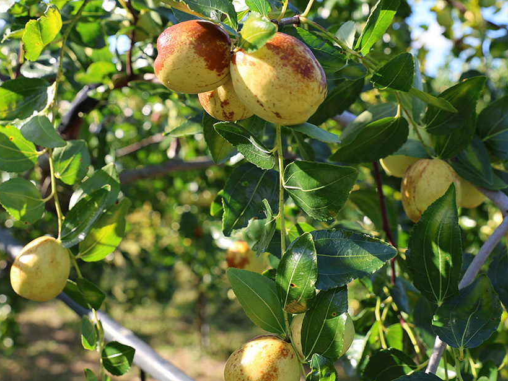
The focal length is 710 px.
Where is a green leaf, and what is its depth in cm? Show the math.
Position in the image: (437, 250)
Opposite edges: (433, 301), (451, 183)
Span in pixels = √((451 - 433)² + (301 - 183)²) = 119 px
True span ≈ 5.6 cm
Depth = focal length × true span / span in pixels = 710 × 5.6 / 119 = 33.4 cm
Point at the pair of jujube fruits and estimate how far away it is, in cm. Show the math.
Position in the image: (241, 73)
Opposite edges: (158, 52), (325, 95)
Span in pixels = √((325 - 158)² + (95 - 52)²) = 172 px
True span ≈ 7.0 cm
Depth = focal length × true span / span in pixels = 710 × 7.0 / 172 = 28.9 cm
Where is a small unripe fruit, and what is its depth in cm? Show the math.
Position in the image: (280, 80)
Opposite edges: (232, 57), (323, 100)
Span in pixels = √((323 - 232)² + (100 - 57)²) = 101 px
True span ≈ 4.0 cm
Depth = focal length × true span / span in pixels = 710 × 4.0 / 101 = 28.1 cm
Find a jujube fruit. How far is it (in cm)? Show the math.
Position in the image: (192, 56)
Opposite edges: (154, 71), (230, 42)
Span in pixels = √((230 - 154)² + (71 - 42)²) = 81 px
True span ≈ 3.4 cm
Depth = focal length × true span / span in pixels = 710 × 3.4 / 81 = 29.8 cm
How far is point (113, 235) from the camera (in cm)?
38.5
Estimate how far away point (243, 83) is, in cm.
28.7
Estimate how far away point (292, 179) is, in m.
0.33
